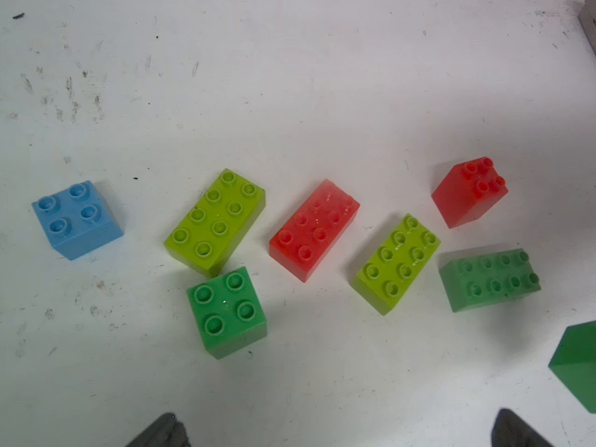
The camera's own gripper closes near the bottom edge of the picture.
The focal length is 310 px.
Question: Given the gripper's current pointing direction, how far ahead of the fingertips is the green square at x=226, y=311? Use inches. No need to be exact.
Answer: 3

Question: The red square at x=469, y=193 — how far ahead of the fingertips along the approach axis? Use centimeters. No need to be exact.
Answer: 16

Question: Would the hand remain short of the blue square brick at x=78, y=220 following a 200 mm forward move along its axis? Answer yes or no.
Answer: No.

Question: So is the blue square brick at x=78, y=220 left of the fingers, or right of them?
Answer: left

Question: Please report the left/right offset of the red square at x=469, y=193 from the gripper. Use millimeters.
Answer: 95 to the right

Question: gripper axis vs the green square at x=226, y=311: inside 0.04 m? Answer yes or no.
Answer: No.

